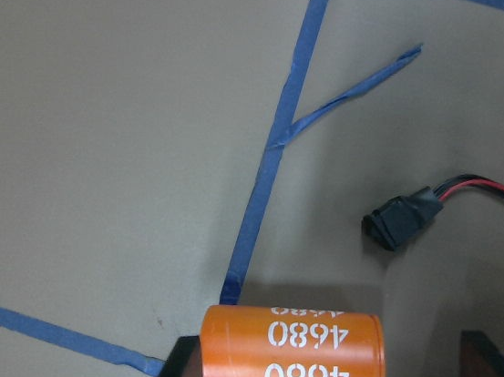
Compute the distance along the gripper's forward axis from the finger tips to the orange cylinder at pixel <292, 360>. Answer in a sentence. Counting only the direction the gripper points, the orange cylinder at pixel <292, 360> is ahead of the jaw tips by 0.5 centimeters.
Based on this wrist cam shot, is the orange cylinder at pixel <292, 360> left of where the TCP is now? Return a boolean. true
